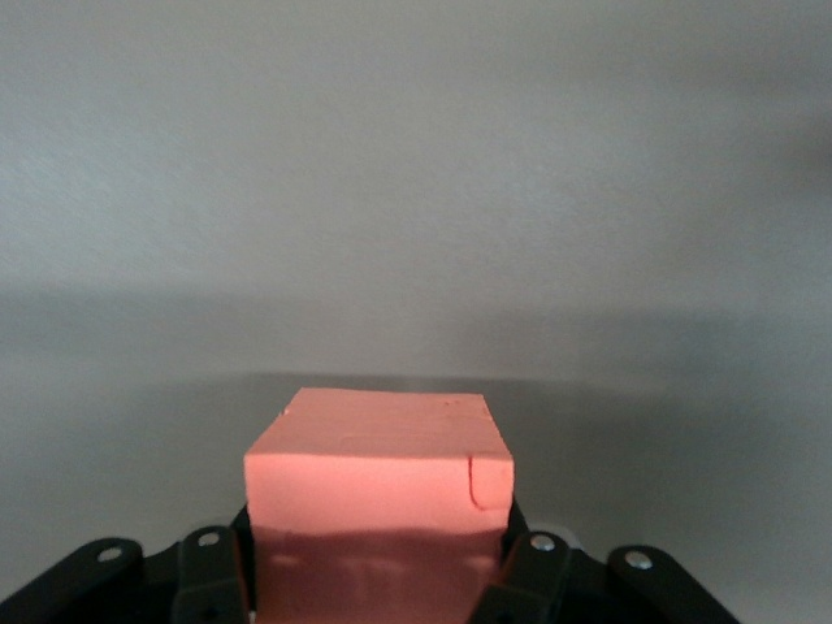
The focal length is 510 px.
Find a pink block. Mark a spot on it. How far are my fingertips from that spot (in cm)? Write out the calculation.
Where the fingertips would meet: pixel (388, 508), depth: about 16.4 cm
Pink block: pixel (380, 490), depth: about 11.3 cm
Ahead = object depth - fingertip depth = 11.3 - 16.4 = -5.1 cm
Right of the fingertips: about 0.1 cm
Down from the fingertips: about -2.3 cm
Straight-line distance = sqrt(ahead^2 + right^2 + down^2) = sqrt((-5.1)^2 + 0.1^2 + (-2.3)^2) = 5.6 cm
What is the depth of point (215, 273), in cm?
23.0
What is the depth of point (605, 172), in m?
0.240
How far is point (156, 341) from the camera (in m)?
0.231
